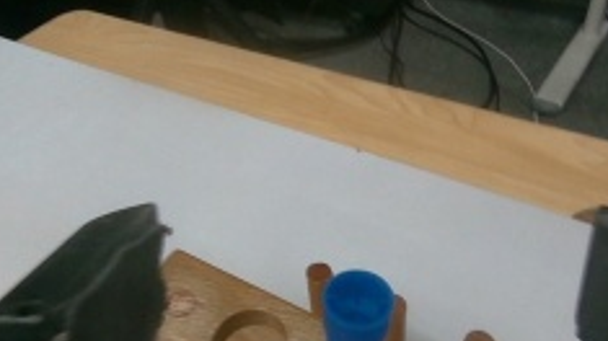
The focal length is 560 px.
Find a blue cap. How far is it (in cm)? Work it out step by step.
Position in the image: (358, 298)
Opposite edges: (327, 317), (389, 317)
Span in pixels = 389 − 327 = 62 px
Real span ≈ 1.4 cm
Depth = focal length × real span ÷ span in pixels = 560 × 1.4 ÷ 62 = 12.6 cm
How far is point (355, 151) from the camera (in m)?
0.352
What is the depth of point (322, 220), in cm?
31.5
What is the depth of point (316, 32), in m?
1.593
